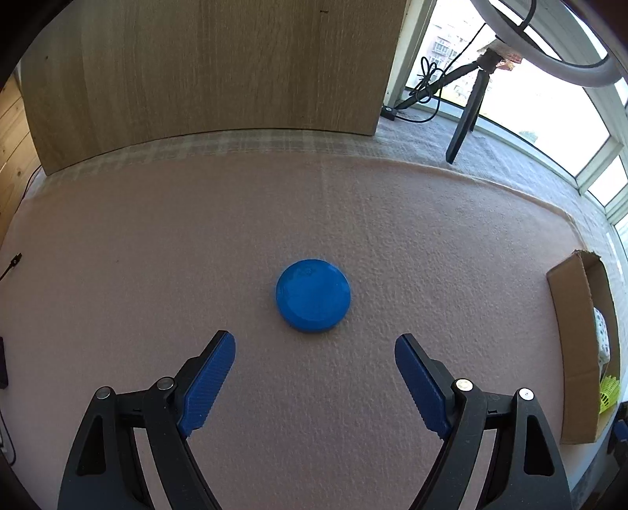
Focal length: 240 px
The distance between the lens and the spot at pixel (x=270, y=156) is 227 millimetres.
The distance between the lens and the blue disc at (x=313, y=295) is 156 millimetres.
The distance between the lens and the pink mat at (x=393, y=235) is 201 millimetres.
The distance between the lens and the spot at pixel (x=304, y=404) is 137 millimetres.
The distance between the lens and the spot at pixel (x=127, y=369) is 125 millimetres.
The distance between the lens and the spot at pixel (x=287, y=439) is 125 millimetres.
